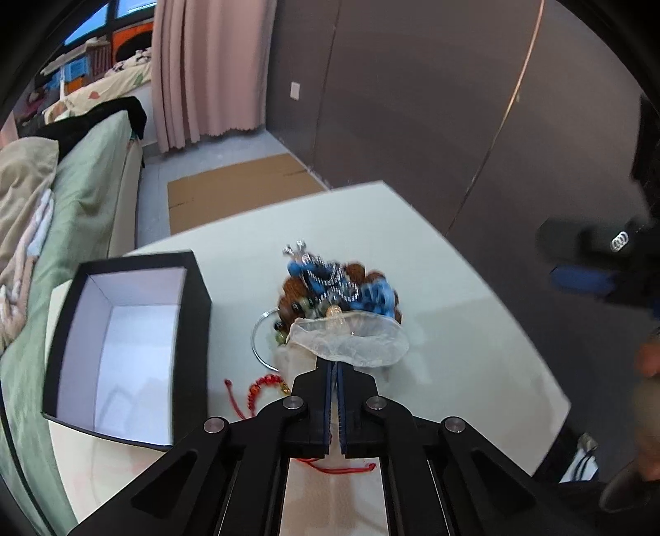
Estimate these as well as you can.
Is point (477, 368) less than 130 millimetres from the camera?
no
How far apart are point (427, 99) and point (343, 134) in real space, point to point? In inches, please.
16.1 inches
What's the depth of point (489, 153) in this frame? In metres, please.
0.437 metres
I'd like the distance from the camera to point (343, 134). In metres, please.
0.838 metres
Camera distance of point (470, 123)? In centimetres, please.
43.5 centimetres
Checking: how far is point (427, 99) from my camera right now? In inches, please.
19.5 inches
